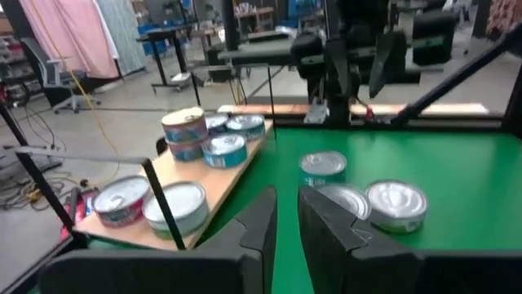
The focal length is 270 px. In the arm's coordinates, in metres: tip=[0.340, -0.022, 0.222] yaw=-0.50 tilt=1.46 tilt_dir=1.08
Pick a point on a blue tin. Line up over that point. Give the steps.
Blue tin: pixel (225, 154)
Going straight down, the gripper lands: below the image
Gap right in the image ≈ -0.092 m
Gap up in the image ≈ 0.326 m
Image right, in the arm's axes = (cos(yaw), sin(yaw)) = (cos(-0.50), sin(-0.50)) = (0.878, -0.479)
Image up, in the arm's axes = (-sin(yaw), cos(yaw)) = (0.479, 0.878)
Move = gap right × image right + gap up × image up = -0.092 × (0.878, -0.479) + 0.326 × (0.479, 0.878) = (0.075, 0.330) m
New position = tip + move = (0.340, -0.022) + (0.075, 0.330) = (0.415, 0.308) m
Length of the move = √(0.075² + 0.330²) = 0.338 m
Lined up before the move (within 0.02 m)? 0.338 ≥ 0.02, so no
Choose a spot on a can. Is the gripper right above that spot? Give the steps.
Can: pixel (397, 199)
Going straight down, the gripper lands: below the image
Gap right in the image ≈ 0.167 m
Gap up in the image ≈ 0.218 m
Image right, in the arm's axes = (cos(yaw), sin(yaw)) = (cos(-0.50), sin(-0.50)) = (0.878, -0.479)
Image up, in the arm's axes = (-sin(yaw), cos(yaw)) = (0.479, 0.878)
Move = gap right × image right + gap up × image up = 0.167 × (0.878, -0.479) + 0.218 × (0.479, 0.878) = (0.251, 0.111) m
New position = tip + move = (0.340, -0.022) + (0.251, 0.111) = (0.591, 0.089) m
Length of the move = √(0.251² + 0.111²) = 0.274 m
Lined up (within 0.02 m)? 0.274 ≥ 0.02, so no
